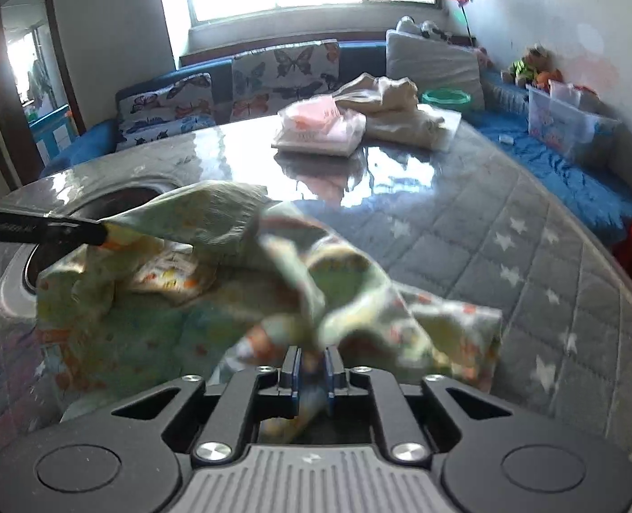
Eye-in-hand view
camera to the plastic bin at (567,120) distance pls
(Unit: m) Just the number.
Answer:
1.06
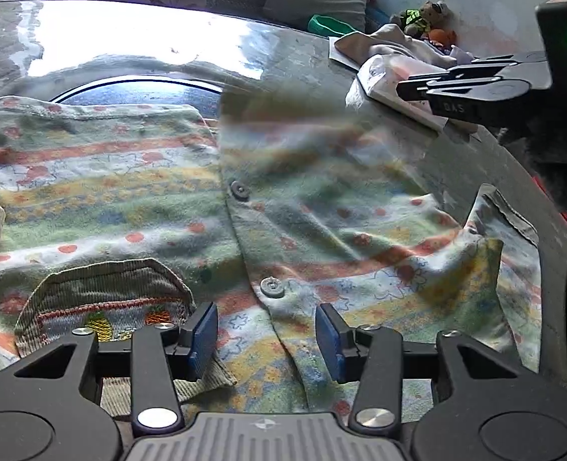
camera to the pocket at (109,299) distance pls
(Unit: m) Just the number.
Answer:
0.16
